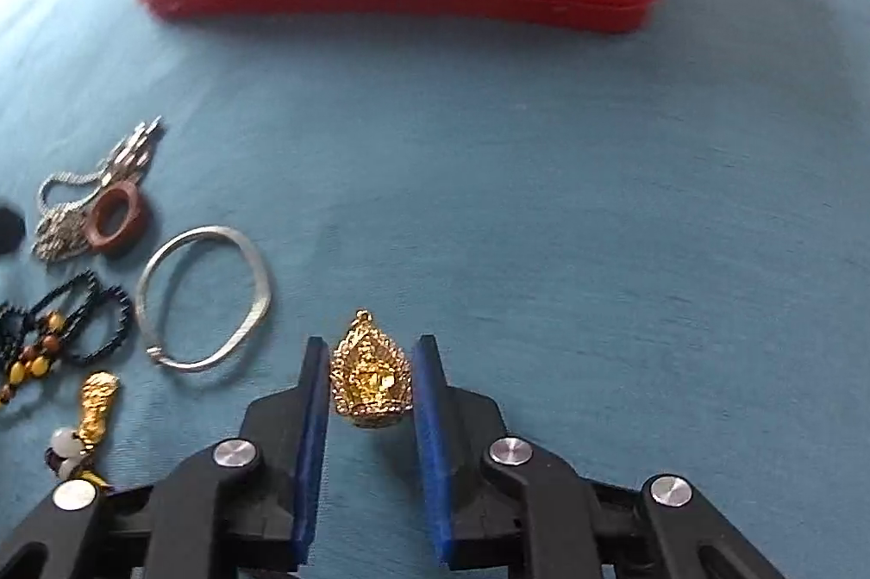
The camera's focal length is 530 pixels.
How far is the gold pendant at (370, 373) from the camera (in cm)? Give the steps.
Physical size ≈ 2.9 cm
Edge pixels: (368, 311), (373, 429)
Size in pixels = √((373 - 368)² + (429 - 311)²) = 118 px
Distance from the camera = focal length × physical size / size in pixels = 530 × 2.9 / 118 = 13.0 cm
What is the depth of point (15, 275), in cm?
19.0
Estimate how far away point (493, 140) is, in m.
0.16
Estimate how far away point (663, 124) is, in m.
0.15
